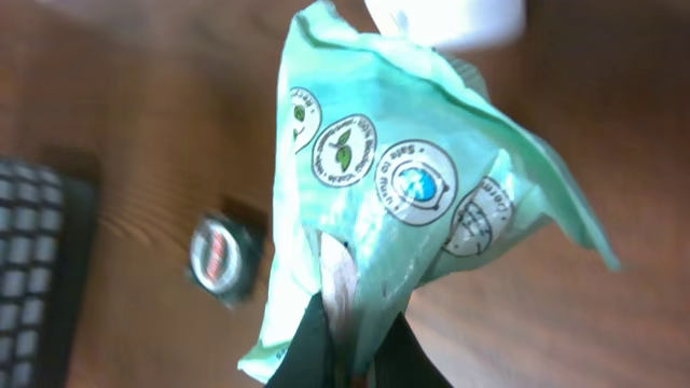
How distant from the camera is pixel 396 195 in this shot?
0.073 metres

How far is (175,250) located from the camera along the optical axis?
0.359 meters

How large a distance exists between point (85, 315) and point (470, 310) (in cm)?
45.8

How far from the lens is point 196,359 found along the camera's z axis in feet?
1.080

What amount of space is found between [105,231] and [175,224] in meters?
0.135

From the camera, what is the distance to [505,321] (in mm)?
208

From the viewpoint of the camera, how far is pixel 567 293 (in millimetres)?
194

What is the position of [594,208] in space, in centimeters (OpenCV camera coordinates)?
(14.0, 0.9, 19.2)

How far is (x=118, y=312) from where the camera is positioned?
0.398 m

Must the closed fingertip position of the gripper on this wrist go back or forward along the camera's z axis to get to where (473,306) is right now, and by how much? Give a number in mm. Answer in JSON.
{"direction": "forward", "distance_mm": 122}

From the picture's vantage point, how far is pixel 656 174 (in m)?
0.180

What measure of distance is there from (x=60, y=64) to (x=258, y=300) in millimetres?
522

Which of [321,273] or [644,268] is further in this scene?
[644,268]

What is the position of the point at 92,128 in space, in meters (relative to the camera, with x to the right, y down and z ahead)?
(-0.338, -0.086, 0.469)

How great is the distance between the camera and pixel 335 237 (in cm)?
7.7

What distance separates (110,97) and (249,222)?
0.991 feet

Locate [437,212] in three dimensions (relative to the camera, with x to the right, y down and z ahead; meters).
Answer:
(0.019, 0.004, 0.071)

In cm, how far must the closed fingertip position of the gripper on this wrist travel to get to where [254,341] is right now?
23.4

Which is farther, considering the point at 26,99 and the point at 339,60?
the point at 26,99

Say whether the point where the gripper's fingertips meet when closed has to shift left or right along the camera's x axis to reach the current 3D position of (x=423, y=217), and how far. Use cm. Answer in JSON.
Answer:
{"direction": "right", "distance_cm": 1.7}

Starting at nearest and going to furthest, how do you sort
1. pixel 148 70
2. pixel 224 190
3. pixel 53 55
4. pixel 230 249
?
pixel 230 249, pixel 224 190, pixel 148 70, pixel 53 55

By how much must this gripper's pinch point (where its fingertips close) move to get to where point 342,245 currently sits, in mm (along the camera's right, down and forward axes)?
(0, -23, -19)

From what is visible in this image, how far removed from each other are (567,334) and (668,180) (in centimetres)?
9.6

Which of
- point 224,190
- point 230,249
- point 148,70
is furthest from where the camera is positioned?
point 148,70

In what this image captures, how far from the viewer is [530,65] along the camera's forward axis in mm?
214

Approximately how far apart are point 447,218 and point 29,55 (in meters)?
0.806
